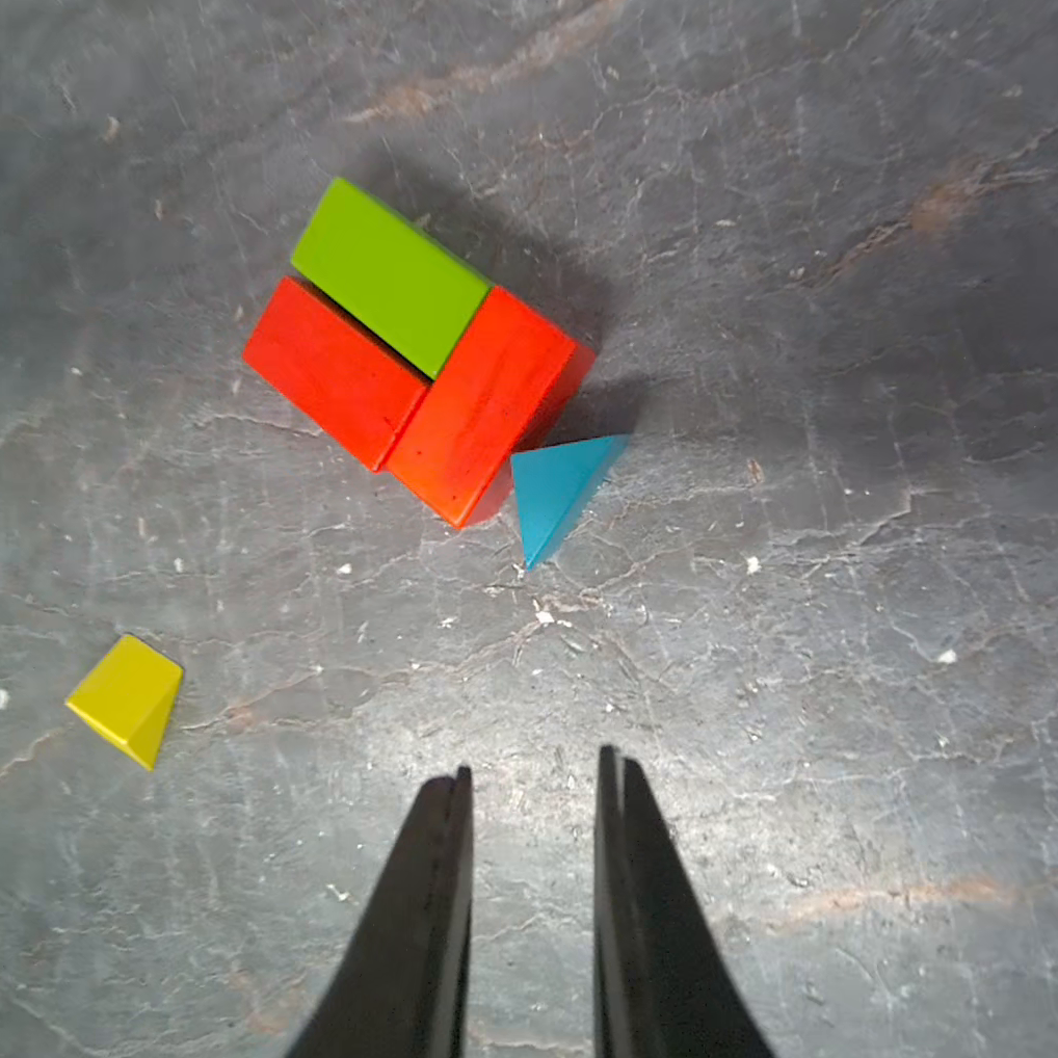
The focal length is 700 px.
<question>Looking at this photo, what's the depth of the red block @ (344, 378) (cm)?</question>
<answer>21.0</answer>
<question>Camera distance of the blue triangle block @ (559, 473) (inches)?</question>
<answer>7.7</answer>
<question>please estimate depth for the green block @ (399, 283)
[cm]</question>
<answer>20.5</answer>
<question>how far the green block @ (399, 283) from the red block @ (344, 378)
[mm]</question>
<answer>31</answer>
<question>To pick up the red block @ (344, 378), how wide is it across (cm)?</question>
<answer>3.0</answer>
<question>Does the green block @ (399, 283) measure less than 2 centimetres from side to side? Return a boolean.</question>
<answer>false</answer>
